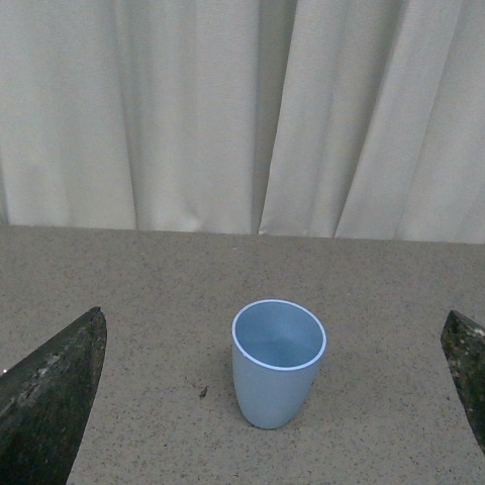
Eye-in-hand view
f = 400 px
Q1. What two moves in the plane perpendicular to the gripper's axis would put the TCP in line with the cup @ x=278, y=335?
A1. right 3.3 centimetres, down 20.1 centimetres

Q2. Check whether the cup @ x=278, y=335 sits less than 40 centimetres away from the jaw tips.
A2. yes

